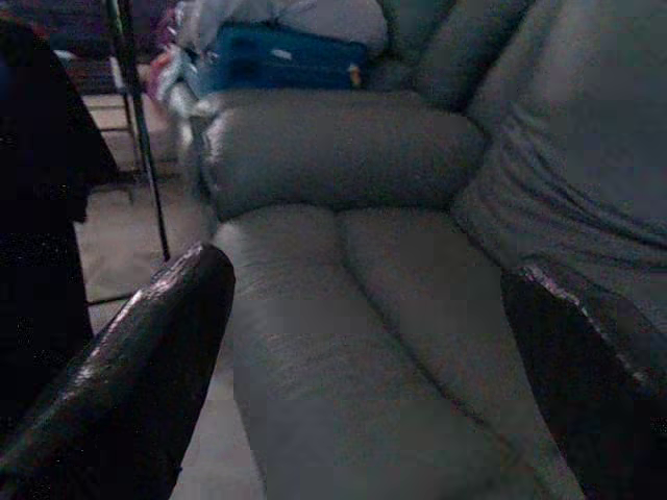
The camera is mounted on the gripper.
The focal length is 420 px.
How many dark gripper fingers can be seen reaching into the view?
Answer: Two fingers
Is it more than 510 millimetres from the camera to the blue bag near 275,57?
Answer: yes
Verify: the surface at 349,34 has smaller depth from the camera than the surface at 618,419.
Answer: no
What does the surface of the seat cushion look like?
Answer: Smooth and leathery, with creases
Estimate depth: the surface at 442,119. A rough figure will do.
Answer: 859 millimetres
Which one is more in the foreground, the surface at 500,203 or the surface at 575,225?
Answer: the surface at 575,225
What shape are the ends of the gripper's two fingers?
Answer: The ends of the gripper's fingers are rounded and taper to a blunt tip.
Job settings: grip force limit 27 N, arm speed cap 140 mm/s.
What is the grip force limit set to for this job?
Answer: The grip force limit is set to 27 N.
